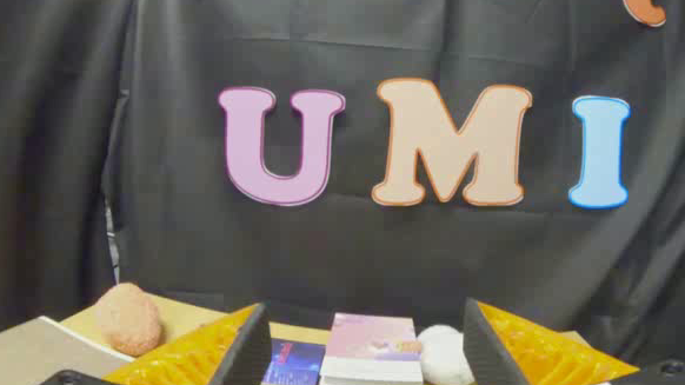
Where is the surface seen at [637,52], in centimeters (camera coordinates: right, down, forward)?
(77.9, -41.1, 73.8)

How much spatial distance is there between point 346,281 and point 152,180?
0.585 meters

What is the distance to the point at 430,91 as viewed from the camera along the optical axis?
831 mm

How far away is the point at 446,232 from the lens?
877 mm

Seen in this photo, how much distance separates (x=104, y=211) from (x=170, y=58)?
0.513 metres

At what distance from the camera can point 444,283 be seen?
0.894 m

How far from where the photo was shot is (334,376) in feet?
1.715

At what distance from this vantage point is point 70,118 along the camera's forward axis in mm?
809

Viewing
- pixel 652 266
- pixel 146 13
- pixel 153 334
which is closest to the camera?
pixel 153 334

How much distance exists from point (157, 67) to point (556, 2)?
3.484 ft

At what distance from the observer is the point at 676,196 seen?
0.746 meters

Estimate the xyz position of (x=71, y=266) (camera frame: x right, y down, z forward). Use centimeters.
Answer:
(-73.7, 24.7, 84.1)

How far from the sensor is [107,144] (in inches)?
36.71

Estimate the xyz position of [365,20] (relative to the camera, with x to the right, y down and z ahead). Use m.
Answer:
(0.048, -0.462, 0.825)

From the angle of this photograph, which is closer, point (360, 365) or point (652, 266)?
point (360, 365)

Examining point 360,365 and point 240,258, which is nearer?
point 360,365

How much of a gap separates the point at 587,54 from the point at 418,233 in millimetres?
672

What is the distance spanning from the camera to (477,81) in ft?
2.674

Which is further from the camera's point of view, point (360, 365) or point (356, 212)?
point (356, 212)

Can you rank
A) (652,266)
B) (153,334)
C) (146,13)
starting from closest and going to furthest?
(153,334) < (652,266) < (146,13)

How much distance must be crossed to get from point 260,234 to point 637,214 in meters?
0.961

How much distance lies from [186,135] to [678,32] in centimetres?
141.5

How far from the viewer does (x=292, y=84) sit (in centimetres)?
86.9
